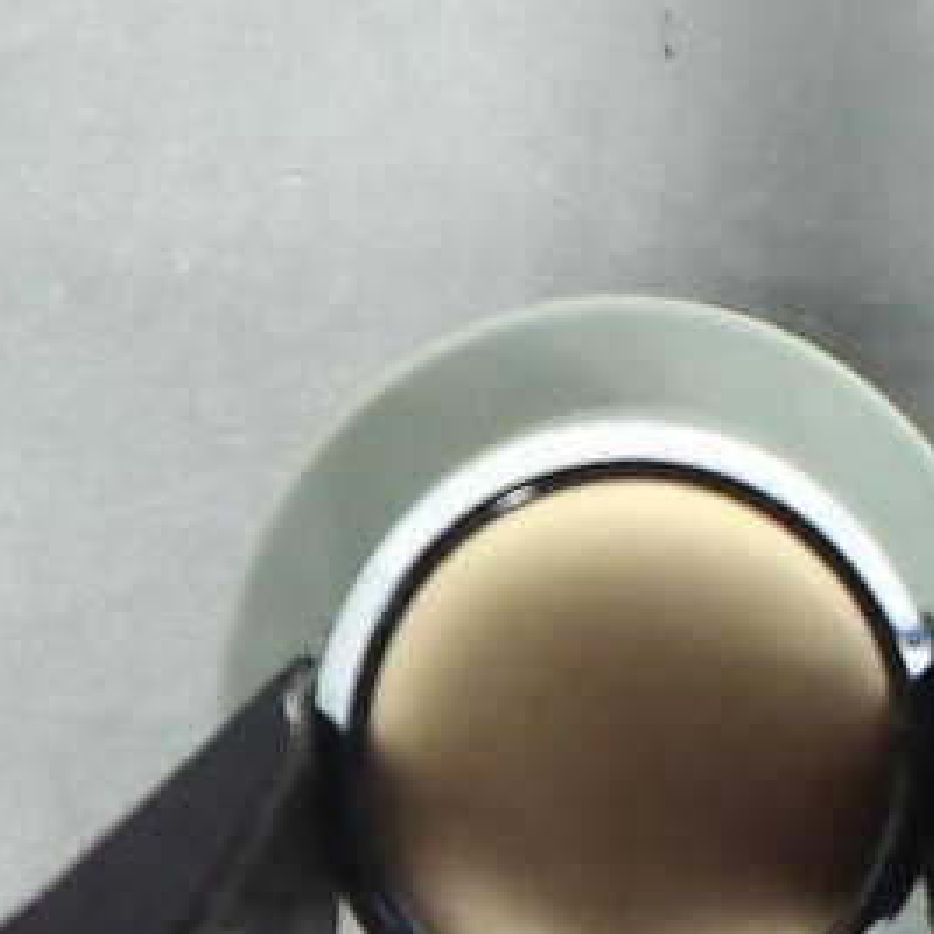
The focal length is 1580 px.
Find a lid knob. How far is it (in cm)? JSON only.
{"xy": [638, 771], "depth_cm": 11.0}
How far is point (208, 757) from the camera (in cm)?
10.5
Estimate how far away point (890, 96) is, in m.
0.475
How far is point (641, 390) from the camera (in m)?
0.125
